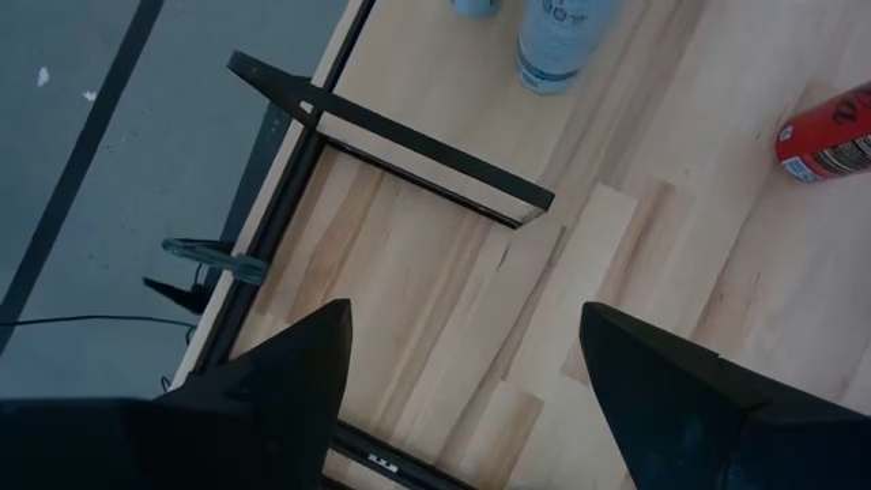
How much approach distance remains between the fingertips and the red can at (x=824, y=142)? Reply in plain English.
Answer:
Along the tool axis, the red can at (x=824, y=142) sits beyond the tool tip by 25.2cm.
What translation, sideways and vertical only, points the jaws at the red can at (x=824, y=142)? Reply in plain English.
Answer:
The horizontal and vertical correction to target the red can at (x=824, y=142) is 28.9cm right and 1.8cm up.
